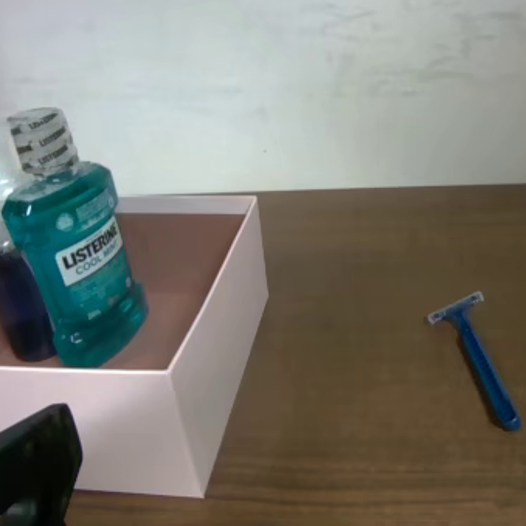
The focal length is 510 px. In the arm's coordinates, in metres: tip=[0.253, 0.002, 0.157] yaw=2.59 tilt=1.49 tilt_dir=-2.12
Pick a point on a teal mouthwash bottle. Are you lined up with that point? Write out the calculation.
Teal mouthwash bottle: pixel (61, 219)
Spot straight below the gripper: below the picture
Offset right in the picture ~ -0.159 m
Offset up in the picture ~ 0.204 m
Picture right, in the arm's axes = (cos(yaw), sin(yaw)) = (cos(2.59), sin(2.59)) = (-0.852, 0.524)
Picture up, in the arm's axes = (-sin(yaw), cos(yaw)) = (-0.524, -0.852)
Move = offset right * picture right + offset up * picture up = -0.159 * (-0.852, 0.524) + 0.204 * (-0.524, -0.852) = (0.029, -0.257) m
Goal = tip + move = (0.253, 0.002) + (0.029, -0.257) = (0.282, -0.255) m
Distance to move = sqrt(0.029**2 + (-0.257)**2) = 0.259 m
Lined up (within 0.02 m)? 0.259 >= 0.02, so no
